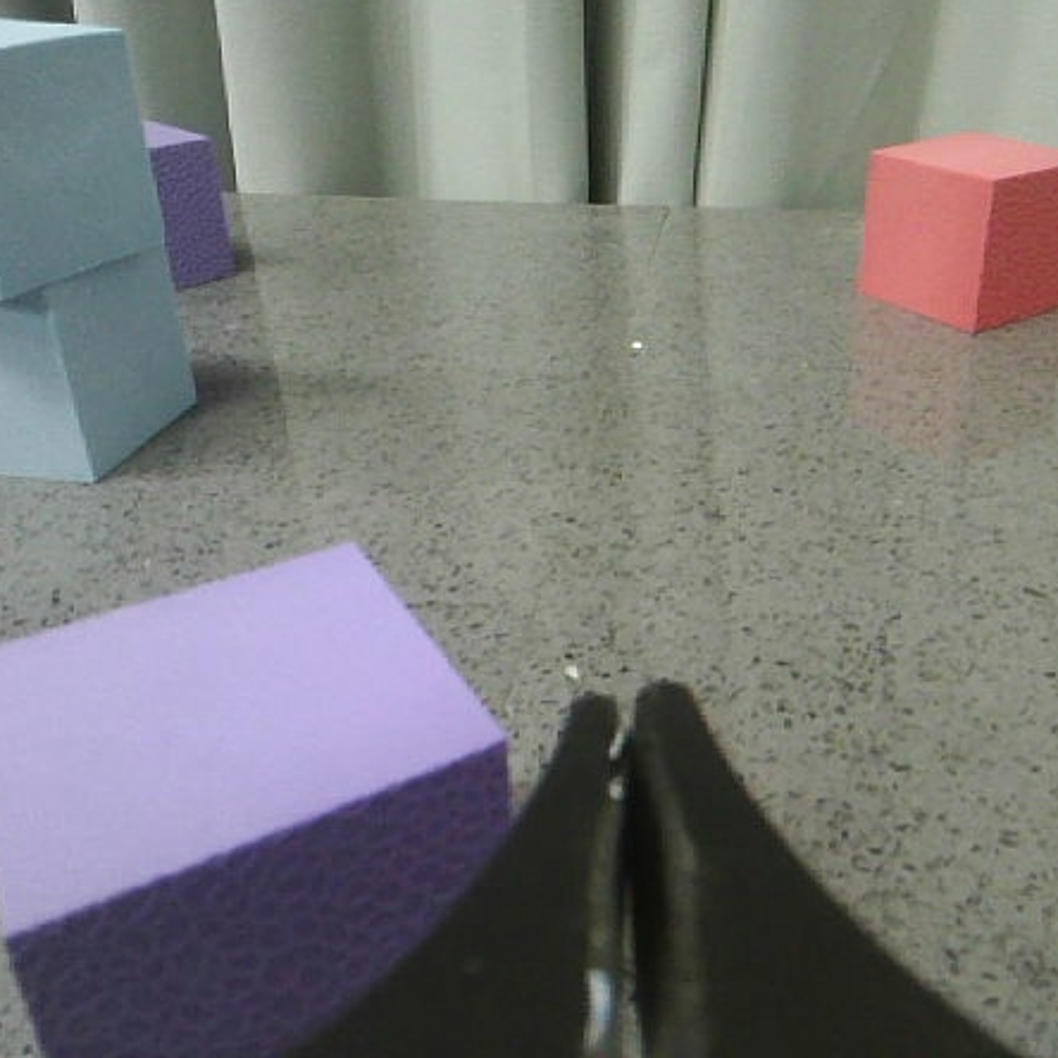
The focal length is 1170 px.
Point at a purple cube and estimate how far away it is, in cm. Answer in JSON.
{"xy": [184, 158], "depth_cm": 48.6}
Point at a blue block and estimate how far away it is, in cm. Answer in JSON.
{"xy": [13, 182], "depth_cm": 30.5}
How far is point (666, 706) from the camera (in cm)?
10.9
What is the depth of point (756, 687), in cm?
25.8
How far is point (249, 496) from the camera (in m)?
0.338
